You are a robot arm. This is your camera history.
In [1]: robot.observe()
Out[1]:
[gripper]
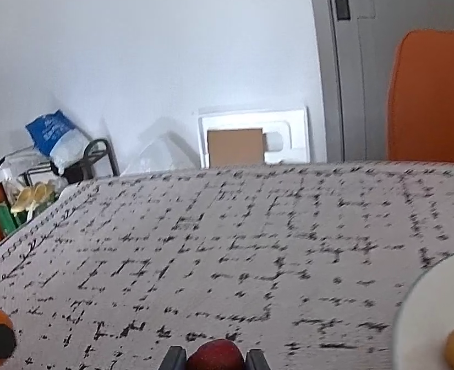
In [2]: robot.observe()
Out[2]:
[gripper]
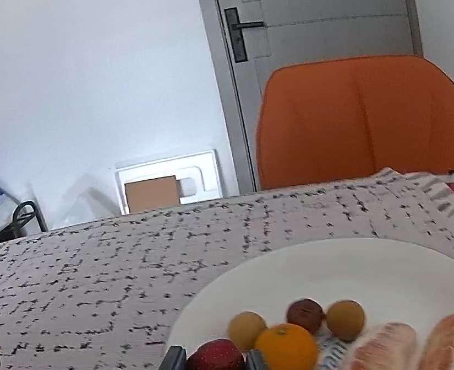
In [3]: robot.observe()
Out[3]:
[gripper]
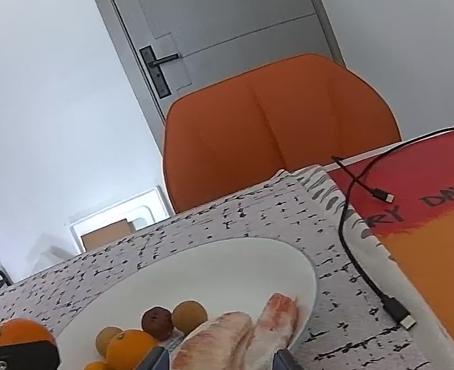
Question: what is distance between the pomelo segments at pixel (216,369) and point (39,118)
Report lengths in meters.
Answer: 1.75 m

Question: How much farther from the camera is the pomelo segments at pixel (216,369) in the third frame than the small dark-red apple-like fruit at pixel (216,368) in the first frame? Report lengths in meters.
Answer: 0.10 m

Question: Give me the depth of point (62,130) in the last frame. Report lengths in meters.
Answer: 1.72 m

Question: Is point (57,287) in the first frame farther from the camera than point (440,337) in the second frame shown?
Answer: Yes

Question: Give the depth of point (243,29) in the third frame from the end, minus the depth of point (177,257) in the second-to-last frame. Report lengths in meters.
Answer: 1.18 m

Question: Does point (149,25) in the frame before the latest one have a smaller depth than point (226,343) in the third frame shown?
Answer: No

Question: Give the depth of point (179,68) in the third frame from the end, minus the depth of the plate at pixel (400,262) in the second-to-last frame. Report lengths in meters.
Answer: 1.44 m

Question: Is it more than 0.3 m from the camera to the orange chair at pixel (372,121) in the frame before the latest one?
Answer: Yes

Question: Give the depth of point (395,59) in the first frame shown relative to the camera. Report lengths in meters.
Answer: 0.64 m

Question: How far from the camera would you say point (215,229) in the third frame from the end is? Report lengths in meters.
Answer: 0.37 m

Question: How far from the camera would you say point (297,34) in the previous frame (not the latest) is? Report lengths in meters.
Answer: 1.59 m

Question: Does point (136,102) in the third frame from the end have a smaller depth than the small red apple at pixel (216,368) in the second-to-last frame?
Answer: No

